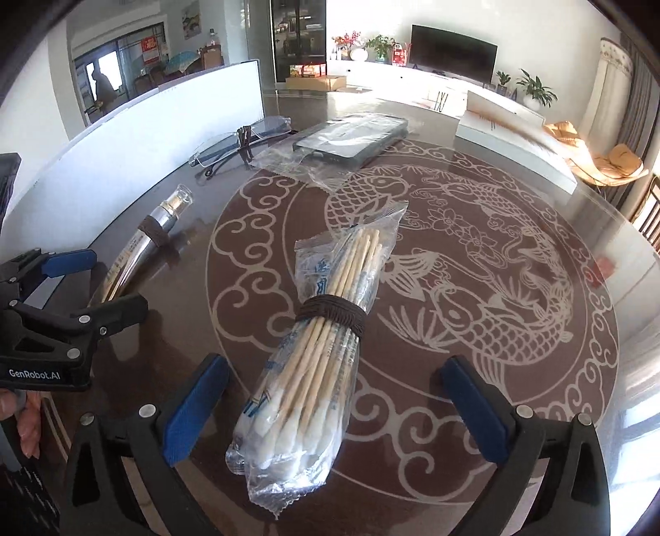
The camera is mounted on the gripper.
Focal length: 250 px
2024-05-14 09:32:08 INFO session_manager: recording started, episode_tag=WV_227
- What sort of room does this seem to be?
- A living or dining area
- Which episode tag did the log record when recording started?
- The log gives the episode tag as WV_227.
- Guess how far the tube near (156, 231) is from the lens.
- around 14.6 cm
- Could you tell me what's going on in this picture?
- A black gripper with blue pads is held over a shiny patterned table where a banded bag of cotton swabs lies among other small items, with a TV and plants in the background.
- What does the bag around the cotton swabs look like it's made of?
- Clear plastic
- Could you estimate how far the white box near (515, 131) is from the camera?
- around 28.4 cm
